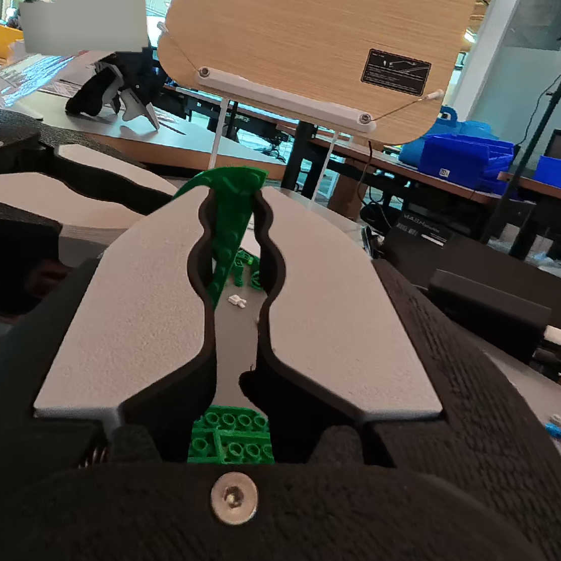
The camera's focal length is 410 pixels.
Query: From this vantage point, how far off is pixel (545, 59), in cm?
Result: 327.4 cm
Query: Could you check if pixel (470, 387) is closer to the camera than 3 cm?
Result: No
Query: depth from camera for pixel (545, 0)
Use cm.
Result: 324.9 cm
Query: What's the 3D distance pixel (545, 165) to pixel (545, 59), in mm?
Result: 2335 mm
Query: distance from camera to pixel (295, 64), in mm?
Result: 442 mm
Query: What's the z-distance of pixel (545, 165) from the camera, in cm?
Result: 169.1 cm
